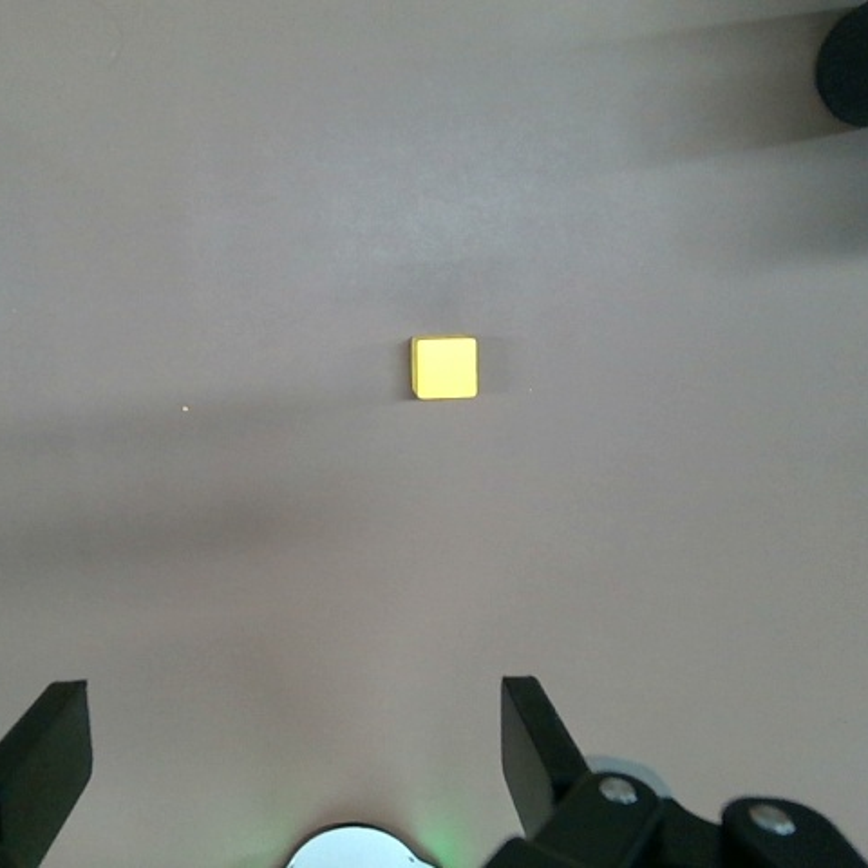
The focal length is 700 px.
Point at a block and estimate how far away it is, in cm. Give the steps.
Position in the image: (443, 360)
Opposite edges: (413, 367), (476, 367)
Apparent size = 476 - 413 = 63 px
Physical size ~ 5.2 cm
Depth = focal length * physical size / apparent size = 700 * 5.2 / 63 = 57.8 cm
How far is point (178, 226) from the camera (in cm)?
60.5
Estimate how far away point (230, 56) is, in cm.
57.7
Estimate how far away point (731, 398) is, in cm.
63.6
